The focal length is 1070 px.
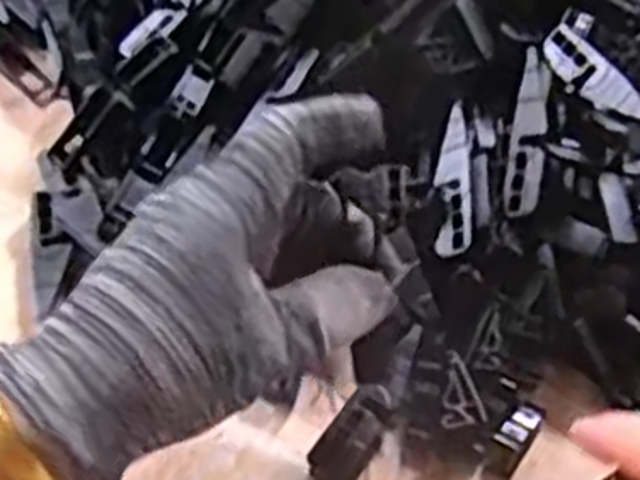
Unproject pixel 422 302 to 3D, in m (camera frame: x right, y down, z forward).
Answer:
(0.037, 0.022, 0.379)

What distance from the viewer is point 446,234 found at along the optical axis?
39.1 cm

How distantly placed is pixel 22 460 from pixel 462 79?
22.5 centimetres

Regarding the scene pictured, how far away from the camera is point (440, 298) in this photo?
381mm

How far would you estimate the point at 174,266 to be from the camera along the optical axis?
293mm

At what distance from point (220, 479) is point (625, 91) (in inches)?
8.04

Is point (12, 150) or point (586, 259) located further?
point (12, 150)

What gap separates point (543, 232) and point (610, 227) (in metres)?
0.025

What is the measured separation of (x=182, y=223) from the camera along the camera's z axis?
0.989ft

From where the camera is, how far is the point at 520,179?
15.31 inches

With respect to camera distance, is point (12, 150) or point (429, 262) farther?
point (12, 150)

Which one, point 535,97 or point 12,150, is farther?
point 12,150

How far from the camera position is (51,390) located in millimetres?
282

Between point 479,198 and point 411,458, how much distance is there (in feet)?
0.322

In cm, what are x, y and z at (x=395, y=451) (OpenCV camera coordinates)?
(2.6, 7.4, 36.8)

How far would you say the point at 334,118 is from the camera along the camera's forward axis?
1.111 feet

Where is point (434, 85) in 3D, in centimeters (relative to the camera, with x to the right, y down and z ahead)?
(4.5, -6.0, 41.5)

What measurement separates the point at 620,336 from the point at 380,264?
0.094 metres

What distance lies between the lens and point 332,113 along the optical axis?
0.338m

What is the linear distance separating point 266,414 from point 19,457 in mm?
113

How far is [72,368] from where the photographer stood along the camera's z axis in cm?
28.4
